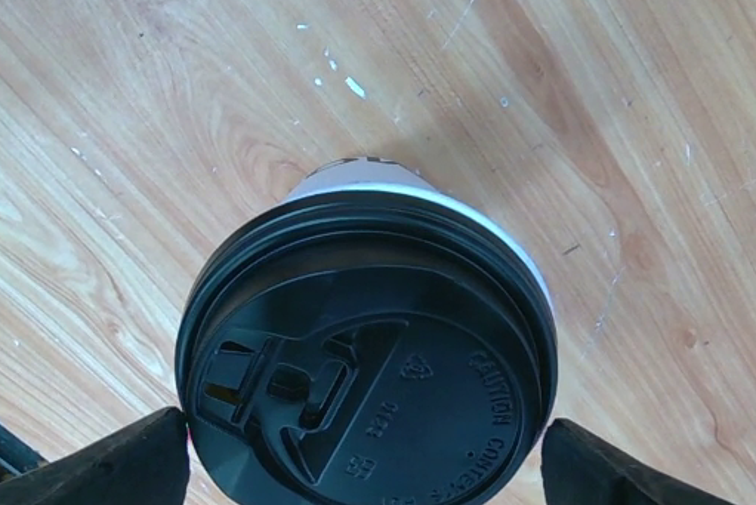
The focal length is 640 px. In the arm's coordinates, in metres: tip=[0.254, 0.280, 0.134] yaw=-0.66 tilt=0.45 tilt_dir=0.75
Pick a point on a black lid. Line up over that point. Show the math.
Black lid: pixel (366, 339)
Spot straight below the gripper: (363, 424)
Gap right in the image ~ 0.000 m
Gap up in the image ~ 0.026 m
Image right, in the arm's axes = (cos(yaw), sin(yaw)) = (cos(-0.66), sin(-0.66)) = (0.790, -0.613)
Image up, in the arm's axes = (-sin(yaw), cos(yaw)) = (0.613, 0.790)
Move = gap right * image right + gap up * image up = 0.000 * (0.790, -0.613) + 0.026 * (0.613, 0.790) = (0.016, 0.021) m
Target = tip + move = (0.254, 0.280) + (0.016, 0.021) = (0.270, 0.301) m
Length of the move = sqrt(0.016**2 + 0.021**2) = 0.026 m
Lined up before moving (within 0.02 m)? 0.026 >= 0.02, so no
